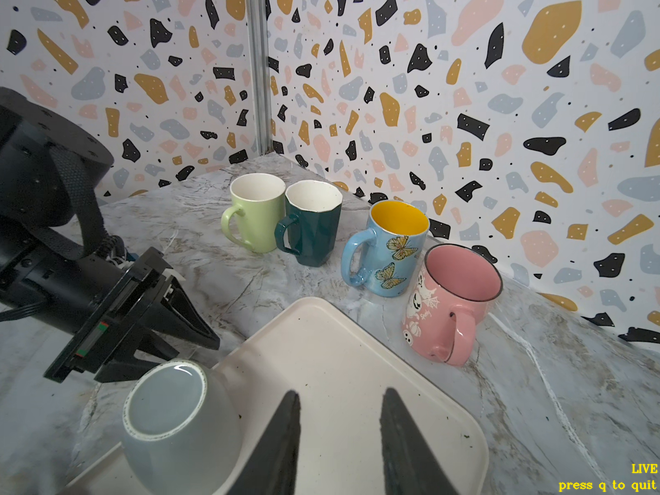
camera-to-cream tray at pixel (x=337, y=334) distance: 368 millimetres
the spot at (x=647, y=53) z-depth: 307 millimetres
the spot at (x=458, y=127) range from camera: 469 millimetres
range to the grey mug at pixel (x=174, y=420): 196 millimetres
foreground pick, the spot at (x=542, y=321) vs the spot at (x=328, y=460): the spot at (x=328, y=460)
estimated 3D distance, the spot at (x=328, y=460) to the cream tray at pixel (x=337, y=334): 131 millimetres
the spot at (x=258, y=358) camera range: 336 millimetres
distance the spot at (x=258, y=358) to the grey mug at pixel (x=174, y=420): 142 millimetres
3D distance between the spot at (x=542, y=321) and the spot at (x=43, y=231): 589 millimetres
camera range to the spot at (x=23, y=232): 206 millimetres
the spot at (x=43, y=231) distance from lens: 216 millimetres
